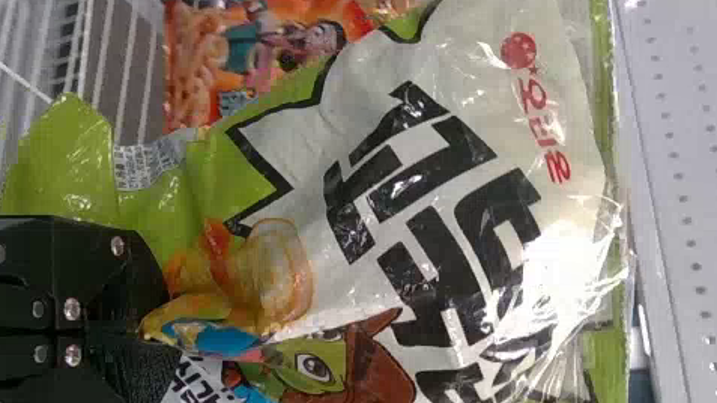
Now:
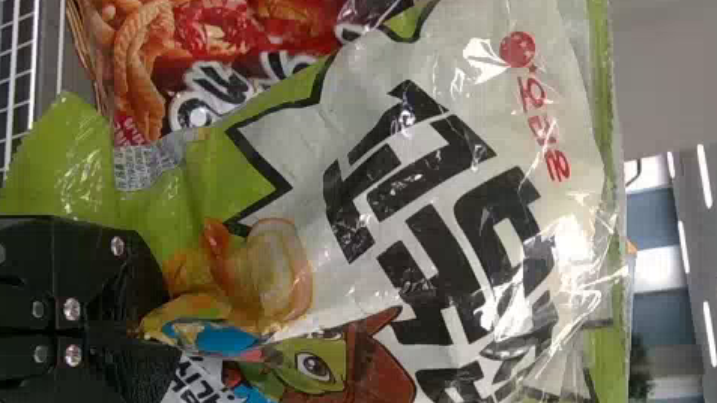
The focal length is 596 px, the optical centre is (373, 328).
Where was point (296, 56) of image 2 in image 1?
hidden
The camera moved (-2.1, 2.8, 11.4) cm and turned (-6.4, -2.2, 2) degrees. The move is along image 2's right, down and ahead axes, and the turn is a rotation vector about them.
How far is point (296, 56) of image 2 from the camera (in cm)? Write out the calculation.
In image 1: hidden, so can't triangulate
Estimated depth ≈ 26.1 cm
